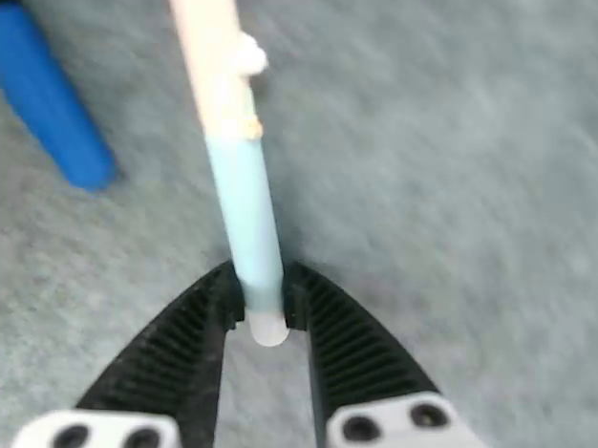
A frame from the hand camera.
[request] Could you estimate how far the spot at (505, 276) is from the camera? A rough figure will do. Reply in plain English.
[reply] That's 5 inches.
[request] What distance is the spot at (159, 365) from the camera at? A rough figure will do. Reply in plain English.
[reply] Around 4 inches.
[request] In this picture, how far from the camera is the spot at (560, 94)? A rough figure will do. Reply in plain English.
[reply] It's about 4 inches away.
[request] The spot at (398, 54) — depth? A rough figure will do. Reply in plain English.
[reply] I'd say 4 inches.
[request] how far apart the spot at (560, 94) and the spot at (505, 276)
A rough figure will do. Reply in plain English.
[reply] They're about 2 inches apart.
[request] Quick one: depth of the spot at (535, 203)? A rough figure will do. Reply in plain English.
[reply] Close to 4 inches.
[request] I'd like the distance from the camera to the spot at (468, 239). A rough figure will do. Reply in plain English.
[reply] 4 inches or so.
